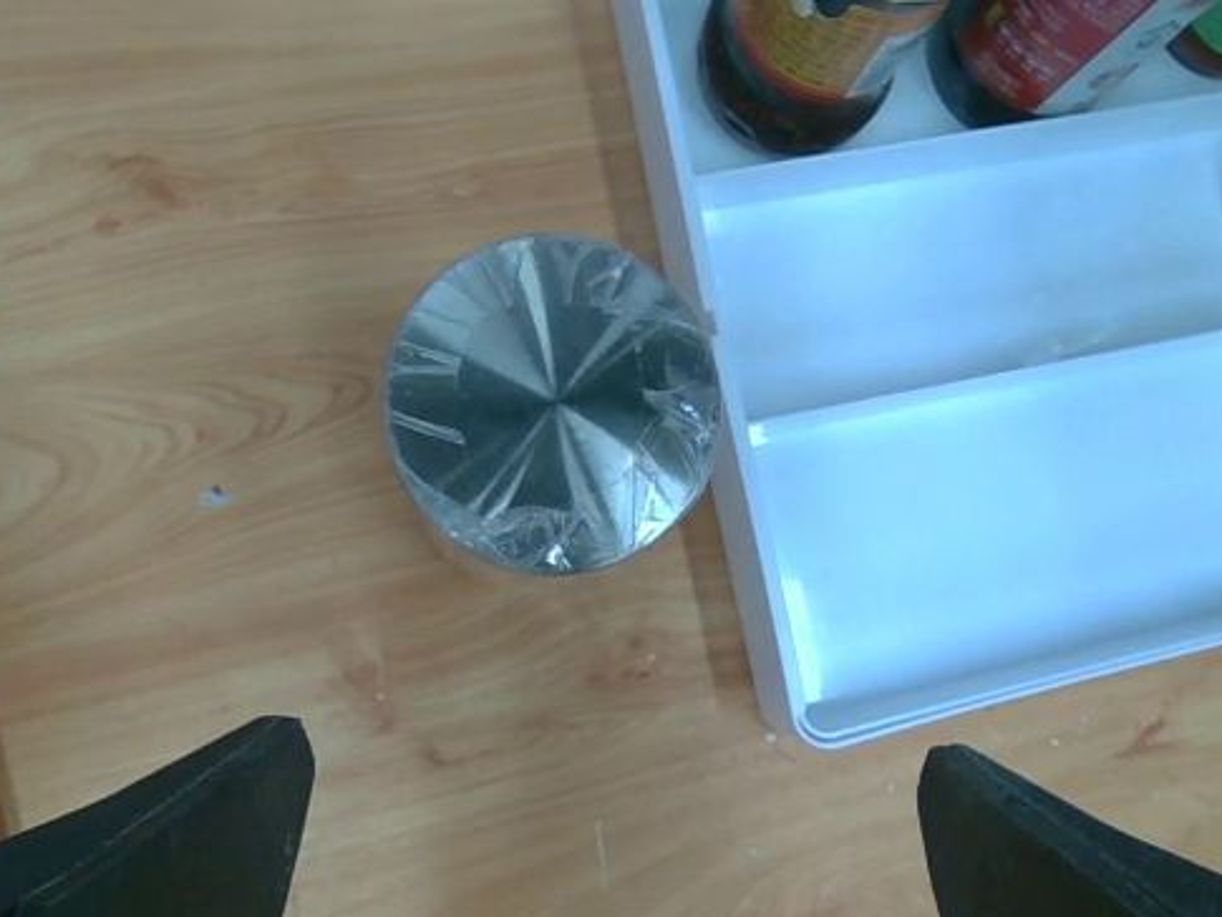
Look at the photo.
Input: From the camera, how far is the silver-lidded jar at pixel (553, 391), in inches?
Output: 8.6 inches
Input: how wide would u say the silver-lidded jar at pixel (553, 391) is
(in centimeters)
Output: 6.7 centimeters
